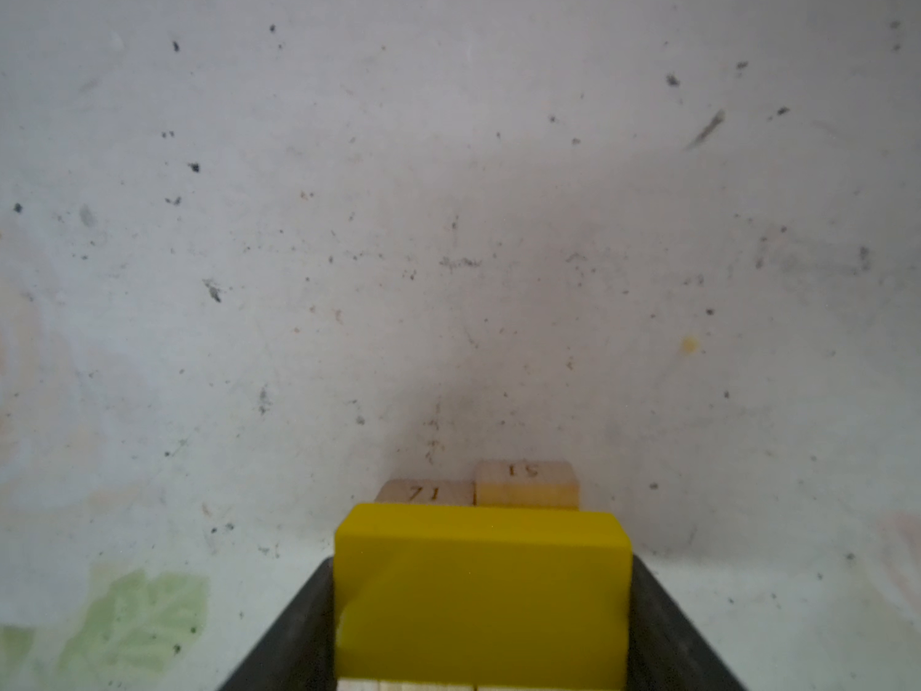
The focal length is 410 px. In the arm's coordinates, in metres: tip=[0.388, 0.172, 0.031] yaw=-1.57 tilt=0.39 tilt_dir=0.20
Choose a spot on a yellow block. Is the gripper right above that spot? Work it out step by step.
Yellow block: pixel (483, 591)
Spot straight below the gripper: (476, 580)
Gap right in the picture: about 0.002 m
Gap up in the picture: about 0.005 m (measured parallel to the ground, though from here the point appears below the landing spot)
Picture right, in the arm's axes = (cos(yaw), sin(yaw)) = (cos(-1.57), sin(-1.57)) = (0.001, -1.000)
Picture up, in the arm's axes = (-sin(yaw), cos(yaw)) = (1.000, 0.001)
Move = gap right * picture right + gap up * picture up = 0.002 * (0.001, -1.000) + 0.005 * (1.000, 0.001) = (0.005, -0.002) m
Goal = tip + move = (0.388, 0.172) + (0.005, -0.002) = (0.393, 0.170) m
Length of the move = sqrt(0.005^2 + (-0.002)^2) = 0.005 m
Lined up (within 0.02 m)? 0.005 < 0.02, so yes
